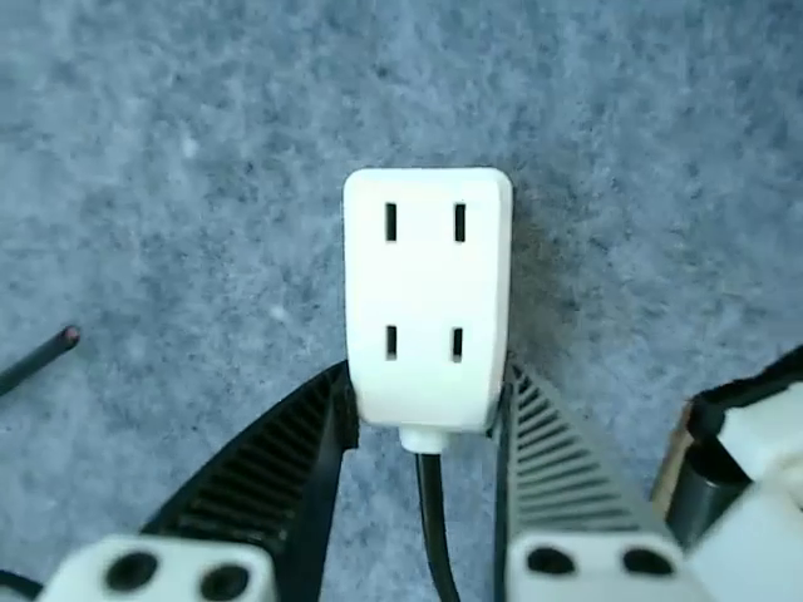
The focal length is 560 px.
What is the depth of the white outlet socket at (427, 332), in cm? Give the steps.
Physical span ≈ 5.8 cm
Edges: (427, 168), (427, 453)
Span in the image = 453 - 168 = 285 px
Distance = focal length * physical span / span in the image = 560 * 5.8 / 285 = 11.4 cm
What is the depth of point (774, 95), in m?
0.110
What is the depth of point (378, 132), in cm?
11.1
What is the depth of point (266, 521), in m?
0.085
